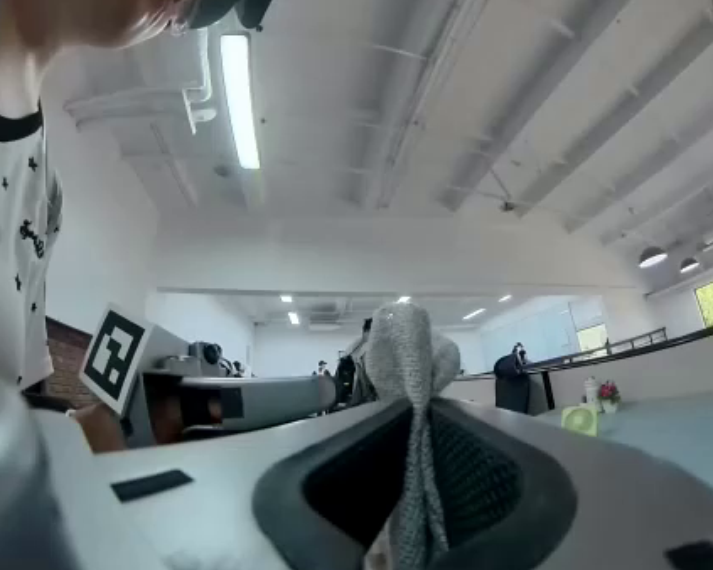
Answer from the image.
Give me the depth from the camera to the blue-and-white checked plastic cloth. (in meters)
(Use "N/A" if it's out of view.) N/A
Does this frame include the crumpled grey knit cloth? yep
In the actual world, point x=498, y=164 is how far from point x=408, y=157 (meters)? around 1.43 m
